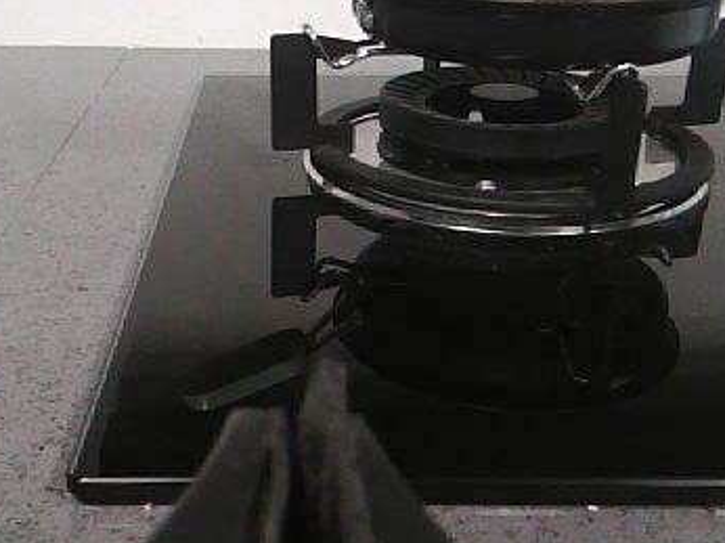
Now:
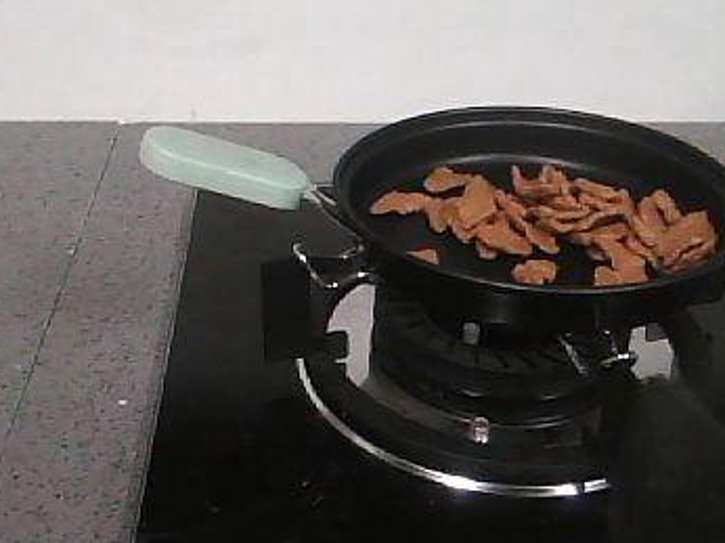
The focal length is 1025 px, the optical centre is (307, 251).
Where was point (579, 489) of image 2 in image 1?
[585, 230]
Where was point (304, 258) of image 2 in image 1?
[315, 37]
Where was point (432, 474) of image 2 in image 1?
[443, 220]
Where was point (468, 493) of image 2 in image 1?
[478, 238]
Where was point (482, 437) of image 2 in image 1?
[488, 189]
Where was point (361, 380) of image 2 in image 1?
[368, 162]
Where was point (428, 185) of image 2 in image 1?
hidden
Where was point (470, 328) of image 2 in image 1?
[473, 113]
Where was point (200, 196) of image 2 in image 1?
[205, 84]
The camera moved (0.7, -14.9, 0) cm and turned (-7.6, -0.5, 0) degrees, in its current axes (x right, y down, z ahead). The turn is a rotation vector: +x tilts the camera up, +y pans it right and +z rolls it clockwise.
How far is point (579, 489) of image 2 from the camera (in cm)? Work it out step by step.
In image 1: (585, 230)
Lens distortion: small
Without the rotation = (585, 230) rotated by (7.6, 0.5, 0) degrees = (598, 93)
Disparity in y = 93 - 489 = -396 px
Pixels from centre = 93 - 251 = -158 px
Depth = (focal length * move down - pixels from centre * move ahead) / disparity = (1025 * (-14.9) - (-158) * 0) / (-396) = (-15272.5 - 0) / (-396) = -15272.5 / (-396) = 38.6 cm
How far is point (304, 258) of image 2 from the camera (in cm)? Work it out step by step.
In image 1: (315, 37)
Lens distortion: small
Without the rotation = (315, 37) rotated by (7.6, 0.5, 0) degrees = (324, -110)
Disparity in y = -110 - 258 = -368 px
Pixels from centre = -110 - 251 = -361 px
Depth = (focal length * move down - pixels from centre * move ahead) / disparity = (1025 * (-14.9) - (-361) * 0) / (-368) = (-15272.5 - 0) / (-368) = -15272.5 / (-368) = 41.5 cm
